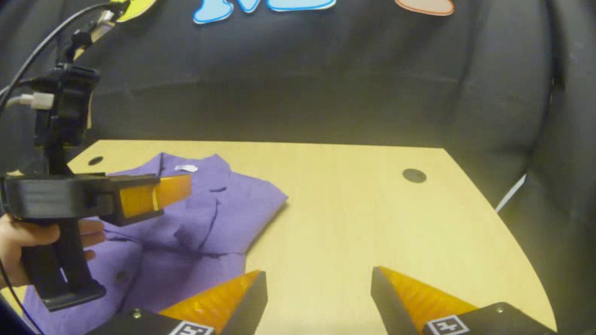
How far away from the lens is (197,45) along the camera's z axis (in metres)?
0.511

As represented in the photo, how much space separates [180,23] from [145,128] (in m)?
0.382

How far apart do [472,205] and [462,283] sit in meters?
0.184

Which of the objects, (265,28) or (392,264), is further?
(265,28)

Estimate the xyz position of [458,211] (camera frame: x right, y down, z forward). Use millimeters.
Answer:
(269, 86, 342)

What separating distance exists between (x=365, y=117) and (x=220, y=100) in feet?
1.200

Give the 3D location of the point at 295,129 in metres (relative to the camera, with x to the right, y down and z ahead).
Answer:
(-0.007, -0.105, 0.595)

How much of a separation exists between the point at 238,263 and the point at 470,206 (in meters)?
0.388

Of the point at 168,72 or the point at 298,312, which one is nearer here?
the point at 298,312

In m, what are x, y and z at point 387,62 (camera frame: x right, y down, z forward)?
(0.199, -0.268, 0.474)

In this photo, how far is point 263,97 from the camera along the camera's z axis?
0.560 meters

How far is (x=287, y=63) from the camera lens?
506mm

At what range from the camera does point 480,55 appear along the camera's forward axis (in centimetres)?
39.4

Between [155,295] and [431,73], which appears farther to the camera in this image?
[431,73]

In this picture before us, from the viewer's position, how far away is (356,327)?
20.3cm

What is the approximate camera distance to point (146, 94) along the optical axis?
60.3cm

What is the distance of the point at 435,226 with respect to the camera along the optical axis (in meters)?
0.320

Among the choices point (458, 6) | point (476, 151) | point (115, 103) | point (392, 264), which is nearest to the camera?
point (392, 264)

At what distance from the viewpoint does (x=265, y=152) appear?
21.99 inches

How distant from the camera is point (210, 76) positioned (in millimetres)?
549

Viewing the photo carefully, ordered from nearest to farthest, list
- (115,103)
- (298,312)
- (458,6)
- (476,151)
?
(298,312) < (458,6) < (476,151) < (115,103)

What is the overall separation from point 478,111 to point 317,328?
1.976ft

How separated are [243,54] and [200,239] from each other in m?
0.459
